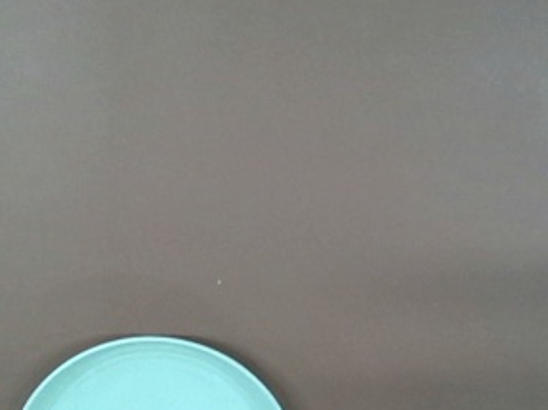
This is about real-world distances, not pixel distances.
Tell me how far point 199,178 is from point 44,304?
136 mm

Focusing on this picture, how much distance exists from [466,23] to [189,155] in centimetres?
19.7

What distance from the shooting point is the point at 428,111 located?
1.629 ft

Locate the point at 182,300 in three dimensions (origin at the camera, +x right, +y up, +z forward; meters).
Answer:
(-0.063, -0.066, 0.499)

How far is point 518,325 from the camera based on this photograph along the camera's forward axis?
51.3 cm

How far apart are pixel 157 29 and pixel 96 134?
78 mm

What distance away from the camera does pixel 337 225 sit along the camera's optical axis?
0.500m

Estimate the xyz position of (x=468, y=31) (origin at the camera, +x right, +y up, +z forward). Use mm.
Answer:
(125, 110, 493)

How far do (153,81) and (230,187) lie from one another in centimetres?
8.4

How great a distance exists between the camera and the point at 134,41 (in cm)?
48.2

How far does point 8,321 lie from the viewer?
49.4cm

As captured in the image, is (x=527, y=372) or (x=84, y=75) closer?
(x=84, y=75)

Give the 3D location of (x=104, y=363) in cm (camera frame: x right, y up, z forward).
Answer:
(-11.6, -10.8, 49.1)

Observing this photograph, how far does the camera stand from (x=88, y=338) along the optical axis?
49.8 centimetres

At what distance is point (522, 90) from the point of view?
0.498 meters

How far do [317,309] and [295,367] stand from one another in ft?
0.143

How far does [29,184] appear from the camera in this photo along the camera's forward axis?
48.7 cm

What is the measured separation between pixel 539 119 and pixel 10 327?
0.382m

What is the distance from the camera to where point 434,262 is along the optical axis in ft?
1.659
